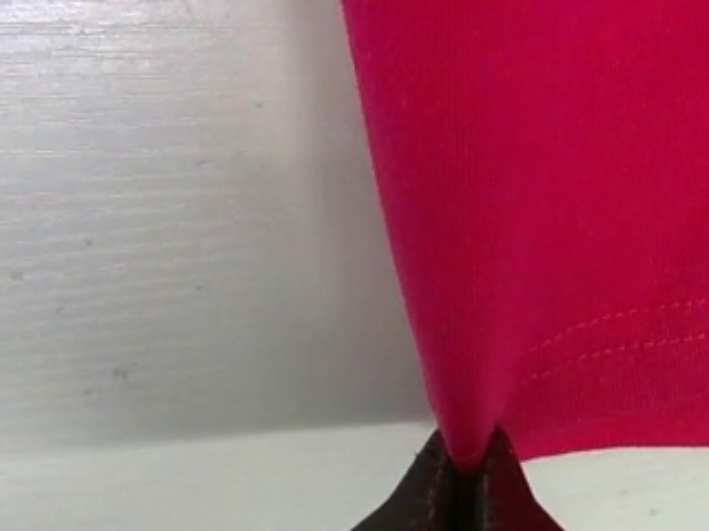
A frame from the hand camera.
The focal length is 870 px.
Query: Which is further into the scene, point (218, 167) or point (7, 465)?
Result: point (7, 465)
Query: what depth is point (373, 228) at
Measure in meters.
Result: 0.134
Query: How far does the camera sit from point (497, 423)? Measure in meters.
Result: 0.142
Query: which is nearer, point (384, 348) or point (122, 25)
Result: point (122, 25)
